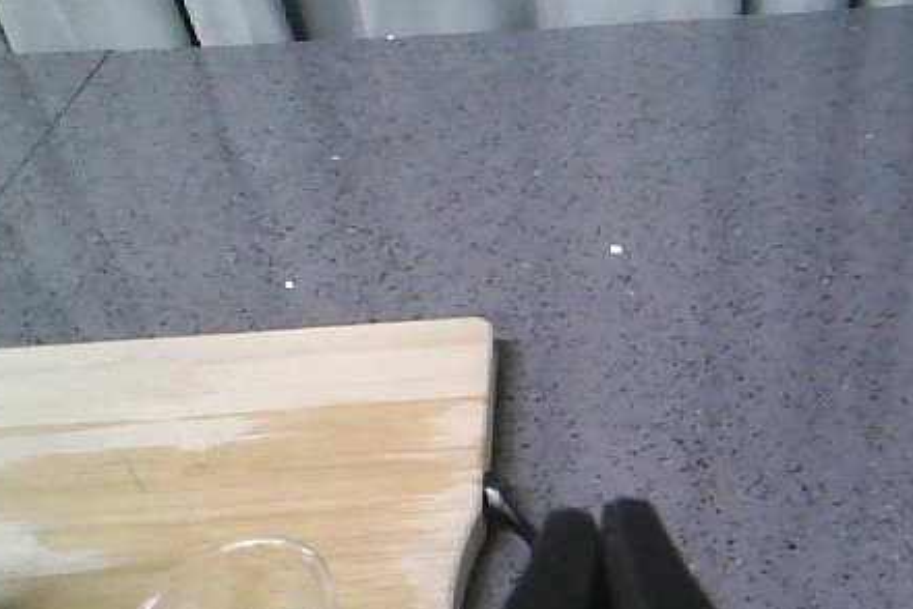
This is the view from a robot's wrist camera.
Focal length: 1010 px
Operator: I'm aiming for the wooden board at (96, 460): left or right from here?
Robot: left
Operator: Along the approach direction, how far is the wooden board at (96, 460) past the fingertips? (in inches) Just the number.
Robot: 9.1
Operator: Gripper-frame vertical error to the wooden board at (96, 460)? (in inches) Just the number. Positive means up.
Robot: -4.4
